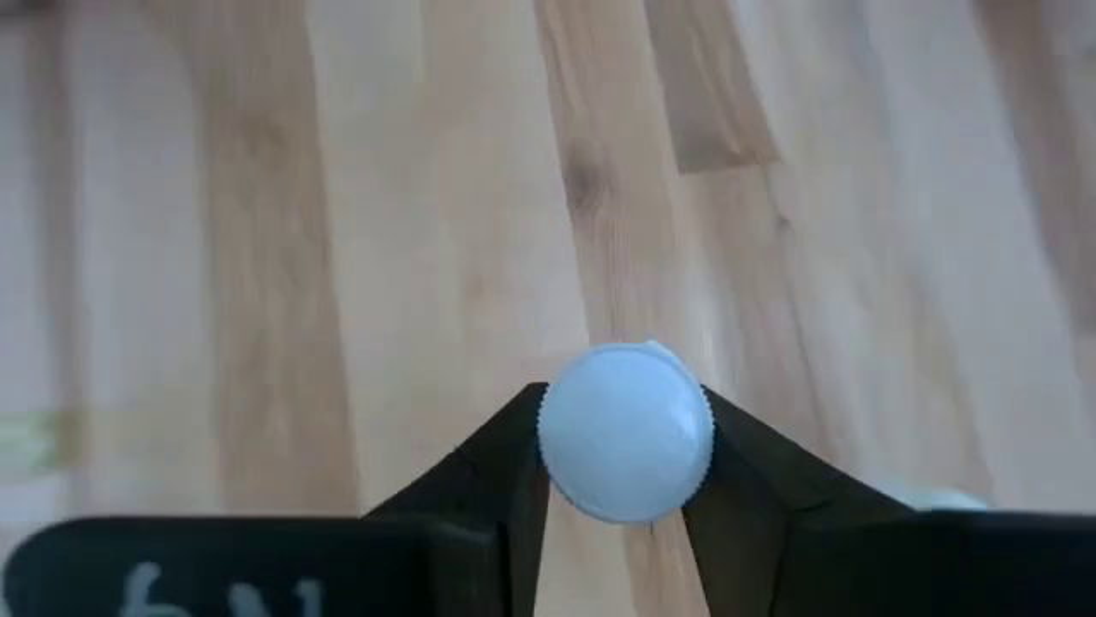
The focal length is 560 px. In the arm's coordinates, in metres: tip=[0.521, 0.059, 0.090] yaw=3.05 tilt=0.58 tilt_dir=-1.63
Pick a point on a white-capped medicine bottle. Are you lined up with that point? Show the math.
White-capped medicine bottle: at (625, 429)
Spot straight below the gripper: (608, 407)
Gap right in the image ≈ 0.001 m
Gap up in the image ≈ -0.004 m
Image right, in the arm's axes = (cos(yaw), sin(yaw)) = (cos(3.05), sin(3.05)) = (-0.996, 0.091)
Image up, in the arm's axes = (-sin(yaw), cos(yaw)) = (-0.091, -0.996)
Move = gap right * image right + gap up * image up = 0.001 * (-0.996, 0.091) + (-0.004) * (-0.091, -0.996) = (-0.001, 0.004) m
Target = tip + move = (0.521, 0.059) + (-0.001, 0.004) = (0.520, 0.063) m
Length of the move = sqrt((-0.001)^2 + 0.004^2) = 0.004 m
Lined up (within 0.02 m)? 0.004 < 0.02, so yes
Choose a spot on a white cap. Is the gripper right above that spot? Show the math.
White cap: at (565, 472)
Spot straight below the gripper: (608, 407)
Gap right in the image ≈ -0.008 m
Gap up in the image ≈ -0.011 m
Image right, in the arm's axes = (cos(yaw), sin(yaw)) = (cos(3.05), sin(3.05)) = (-0.996, 0.091)
Image up, in the arm's axes = (-sin(yaw), cos(yaw)) = (-0.091, -0.996)
Move = gap right * image right + gap up * image up = -0.008 * (-0.996, 0.091) + (-0.011) * (-0.091, -0.996) = (0.009, 0.010) m
Target = tip + move = (0.521, 0.059) + (0.009, 0.010) = (0.530, 0.069) m
Length of the move = sqrt(0.009^2 + 0.010^2) = 0.013 m
Lined up (within 0.02 m)? 0.013 < 0.02, so yes
